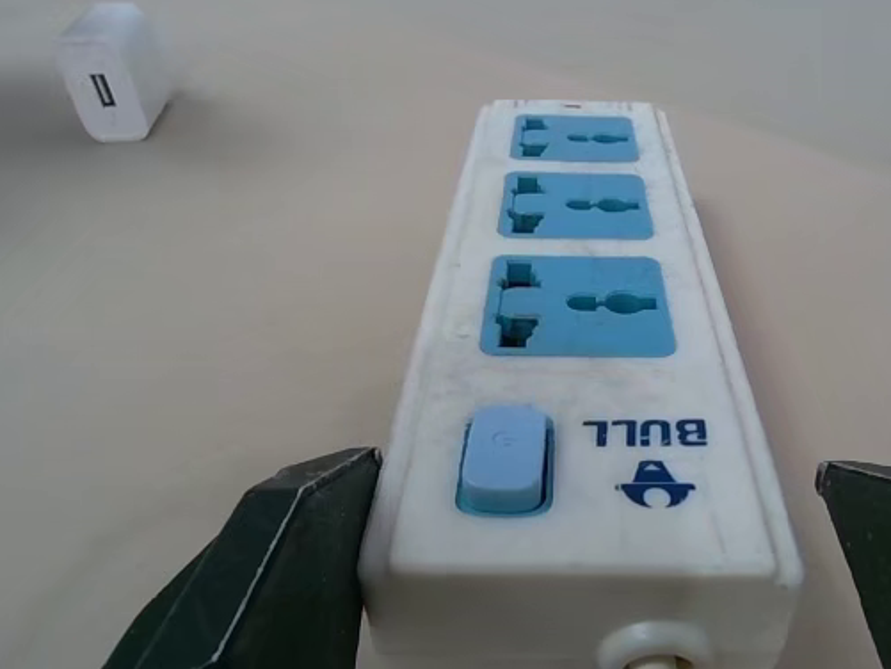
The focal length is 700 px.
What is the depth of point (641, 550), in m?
0.085
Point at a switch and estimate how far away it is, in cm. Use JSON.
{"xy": [505, 459], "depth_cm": 9.1}
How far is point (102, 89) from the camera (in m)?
0.243
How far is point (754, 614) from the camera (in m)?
0.087
